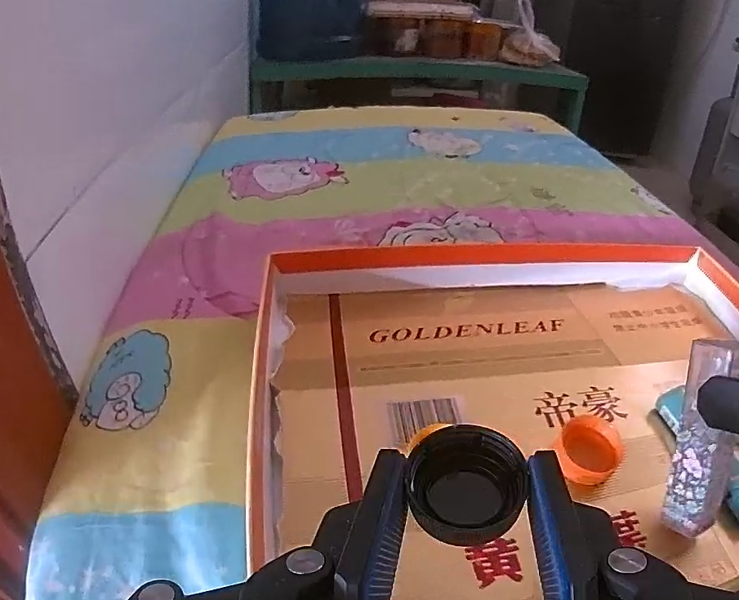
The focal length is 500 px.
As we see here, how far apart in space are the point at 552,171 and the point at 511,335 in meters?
0.313

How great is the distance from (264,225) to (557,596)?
35.7 cm

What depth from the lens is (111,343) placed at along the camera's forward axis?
0.278 meters

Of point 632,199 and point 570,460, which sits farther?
point 632,199

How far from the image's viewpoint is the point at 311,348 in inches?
10.37

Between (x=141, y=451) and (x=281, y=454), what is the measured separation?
0.071 m

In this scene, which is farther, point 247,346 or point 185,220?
point 185,220

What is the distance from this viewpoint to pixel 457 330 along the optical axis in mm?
277

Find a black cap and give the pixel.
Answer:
[469,483]

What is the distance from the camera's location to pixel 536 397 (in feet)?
0.753

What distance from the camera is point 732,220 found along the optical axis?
4.429 ft

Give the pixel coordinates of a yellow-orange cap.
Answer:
[429,430]

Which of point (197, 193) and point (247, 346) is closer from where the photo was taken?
point (247, 346)

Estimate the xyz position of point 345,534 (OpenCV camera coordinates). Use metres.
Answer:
(-0.006, 0.044, 0.089)

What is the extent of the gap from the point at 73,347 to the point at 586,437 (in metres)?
0.275

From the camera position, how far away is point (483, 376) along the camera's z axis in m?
0.243

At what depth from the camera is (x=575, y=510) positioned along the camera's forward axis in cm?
8.8

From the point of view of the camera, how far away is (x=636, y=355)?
0.840ft

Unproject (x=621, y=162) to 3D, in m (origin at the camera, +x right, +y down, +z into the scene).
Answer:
(1.203, -0.702, 2.186)
